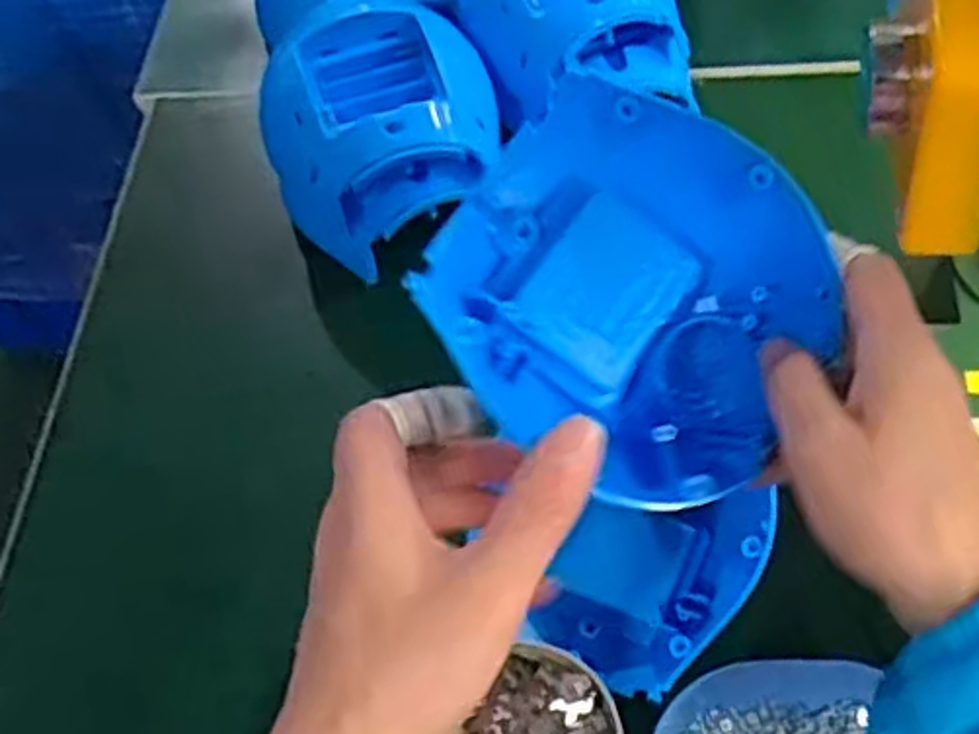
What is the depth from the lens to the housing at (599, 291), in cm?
40.0
